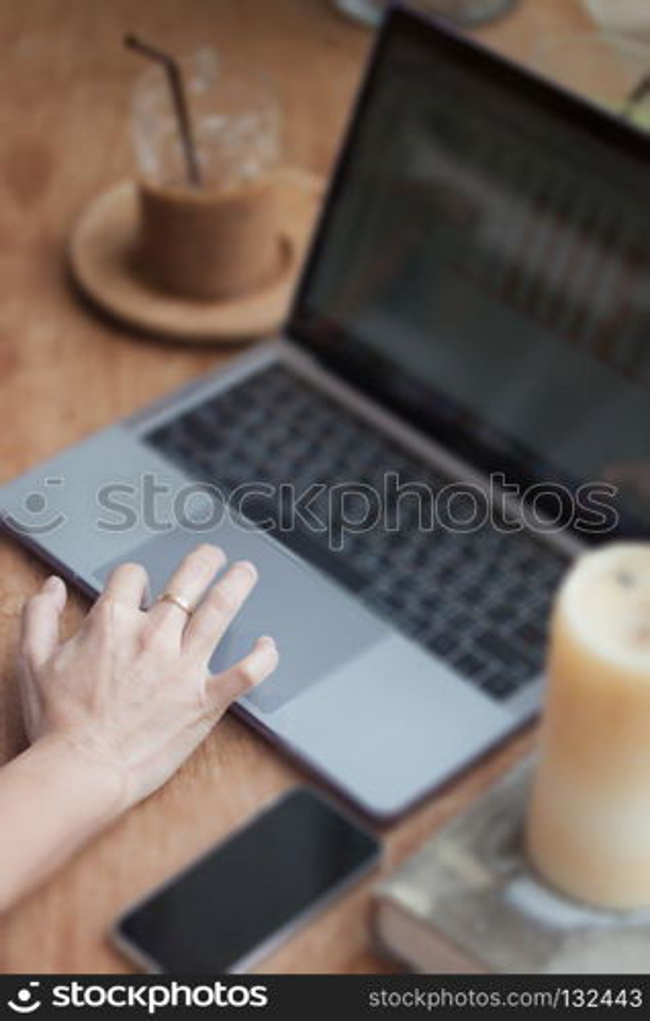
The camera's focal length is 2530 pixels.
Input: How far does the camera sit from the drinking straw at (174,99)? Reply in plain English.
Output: Its depth is about 1.6 m.
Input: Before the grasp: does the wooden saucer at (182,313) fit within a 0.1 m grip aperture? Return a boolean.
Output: false
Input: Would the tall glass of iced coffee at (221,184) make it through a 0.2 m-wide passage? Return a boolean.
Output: true
